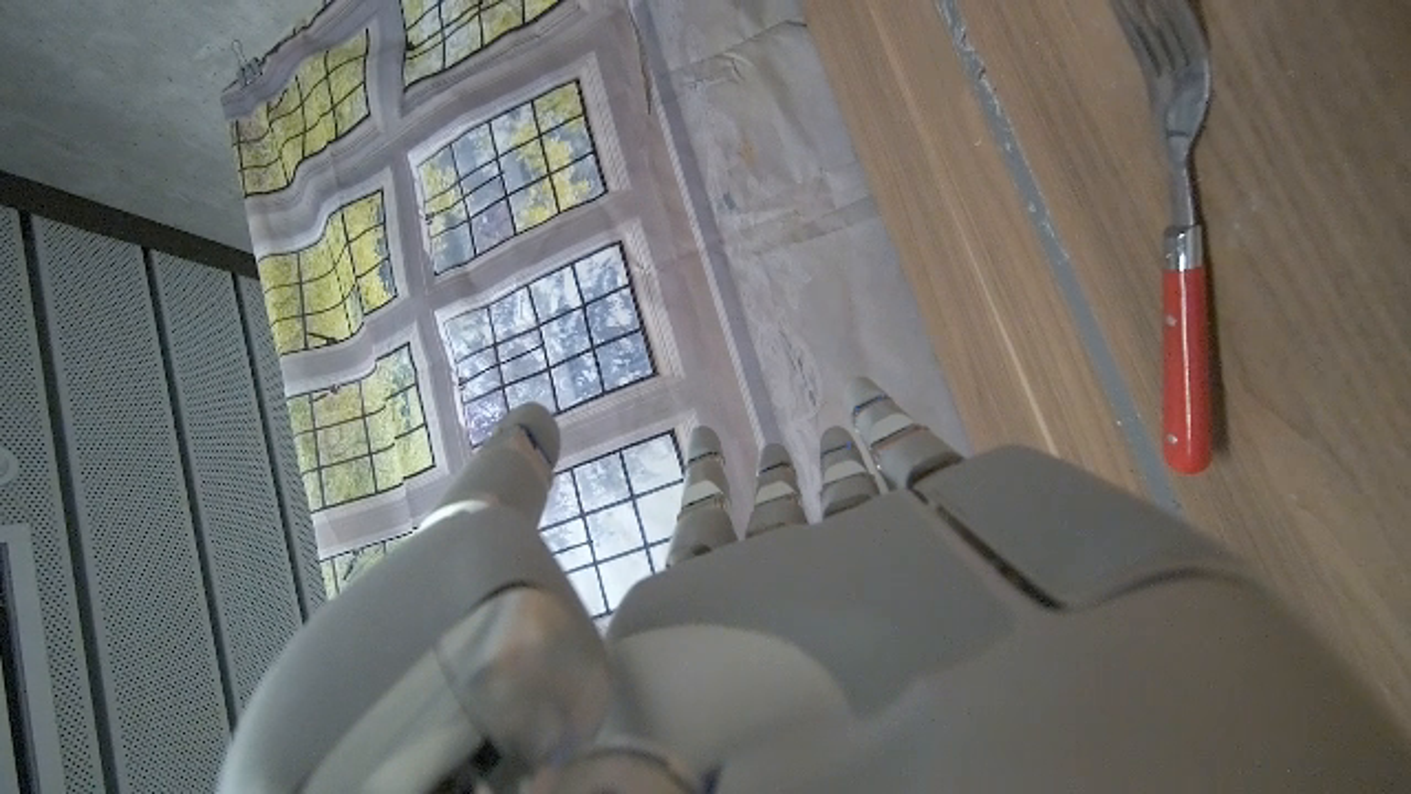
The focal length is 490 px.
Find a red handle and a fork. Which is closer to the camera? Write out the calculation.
Red handle: pixel (1187, 428), depth ≈ 21.2 cm
Fork: pixel (1178, 95), depth ≈ 18.1 cm
Comparison: 18.1 < 21.2
Closer to the camera: fork
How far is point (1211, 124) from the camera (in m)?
0.17
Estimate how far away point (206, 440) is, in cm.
117.5
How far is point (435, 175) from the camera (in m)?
0.69
